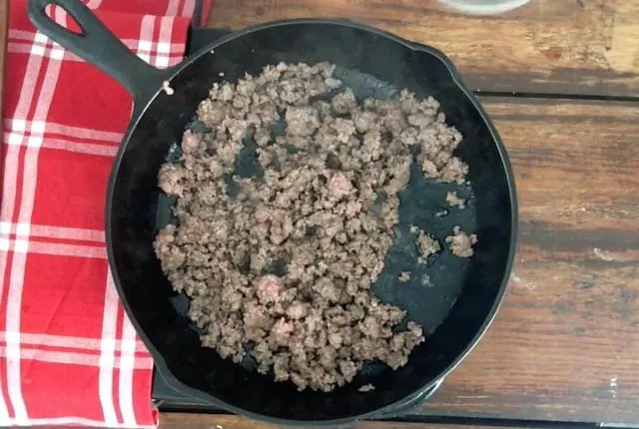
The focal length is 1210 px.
(1) For a two-finger grasp, how wide is the skillet rim? Give it in m. A rough figure will do. Leave out the unit.
Solution: 0.26
(2) What's the range from the camera to the skillet rim? Give it in m. A rough figure will do. Leave out the unit.
Solution: 0.78
